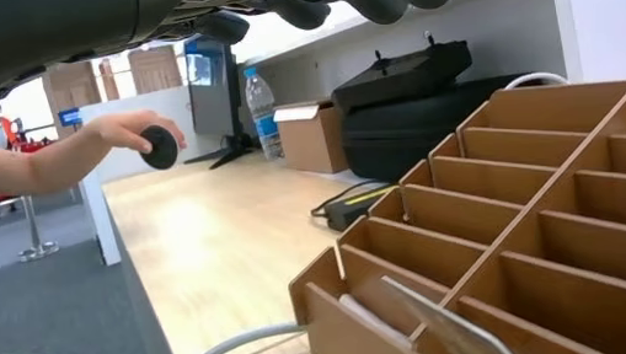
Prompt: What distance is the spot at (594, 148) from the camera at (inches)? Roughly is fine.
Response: The spot at (594, 148) sits about 9 in away.

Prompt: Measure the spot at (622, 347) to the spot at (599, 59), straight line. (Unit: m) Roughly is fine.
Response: Best guess: 0.41 m.

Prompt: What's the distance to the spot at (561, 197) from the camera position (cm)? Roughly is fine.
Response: Estimated at 22 cm.

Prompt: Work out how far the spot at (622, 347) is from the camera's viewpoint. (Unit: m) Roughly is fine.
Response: It's about 0.17 m away.

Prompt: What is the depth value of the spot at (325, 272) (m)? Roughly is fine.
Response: 0.29 m.

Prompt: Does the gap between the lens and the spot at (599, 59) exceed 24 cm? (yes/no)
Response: Yes

